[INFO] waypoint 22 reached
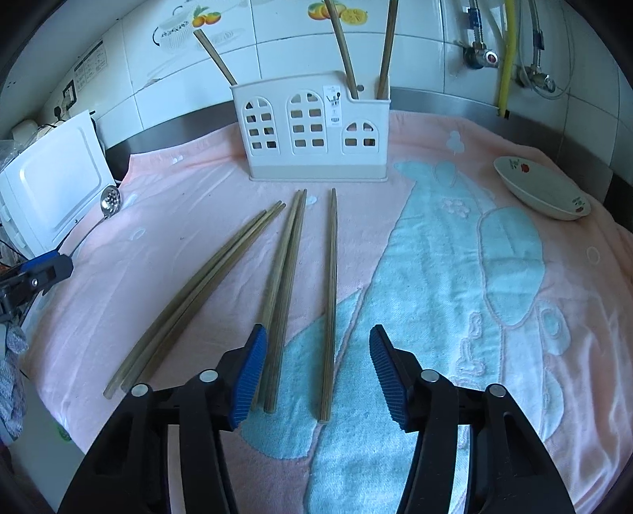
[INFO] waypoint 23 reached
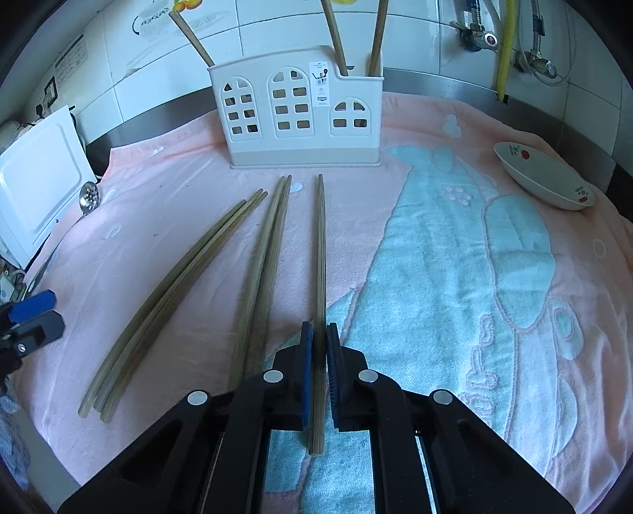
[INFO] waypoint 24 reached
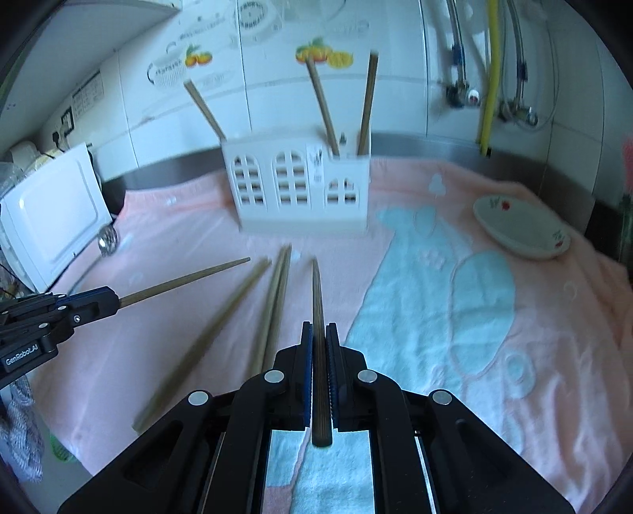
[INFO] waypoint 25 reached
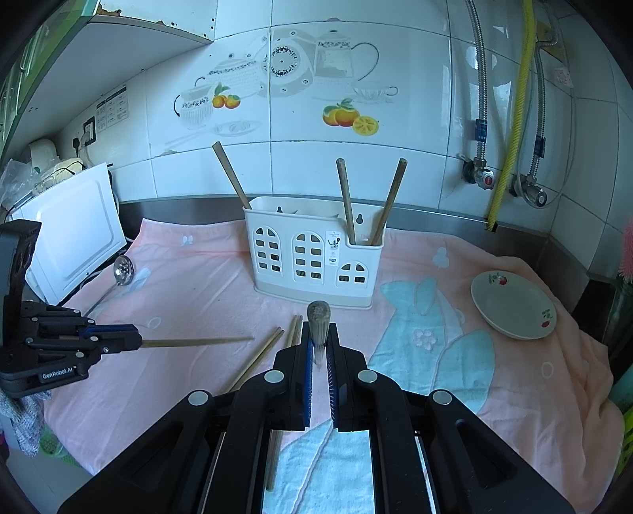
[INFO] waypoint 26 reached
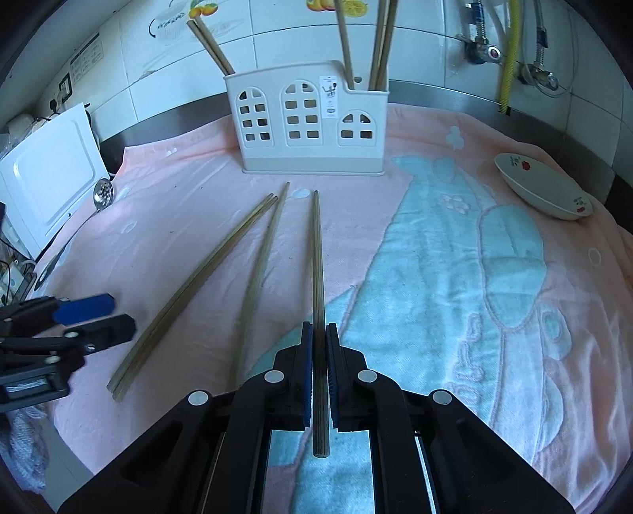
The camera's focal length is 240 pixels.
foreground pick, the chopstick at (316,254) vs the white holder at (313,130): chopstick
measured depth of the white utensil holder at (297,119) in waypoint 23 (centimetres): 22.6
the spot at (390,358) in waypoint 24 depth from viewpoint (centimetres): 18.3
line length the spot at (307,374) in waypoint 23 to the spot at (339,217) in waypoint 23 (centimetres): 14.3
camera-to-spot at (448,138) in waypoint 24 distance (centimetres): 36.3
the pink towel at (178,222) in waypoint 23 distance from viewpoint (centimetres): 21.7
